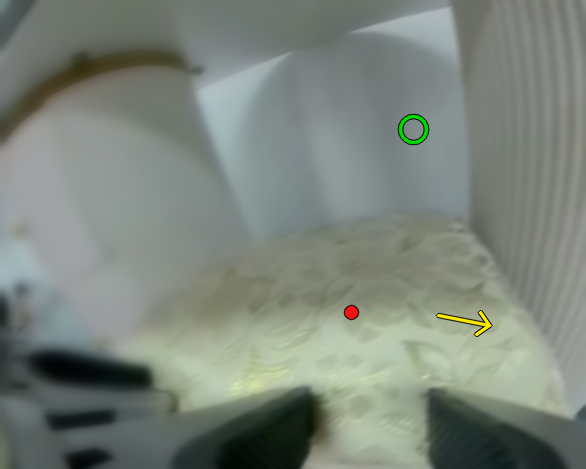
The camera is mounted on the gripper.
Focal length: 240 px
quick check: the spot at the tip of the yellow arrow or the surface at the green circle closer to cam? the spot at the tip of the yellow arrow
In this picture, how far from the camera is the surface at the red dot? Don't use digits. one hundred fourteen millimetres
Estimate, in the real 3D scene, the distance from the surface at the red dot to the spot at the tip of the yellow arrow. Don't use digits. sixty-eight millimetres
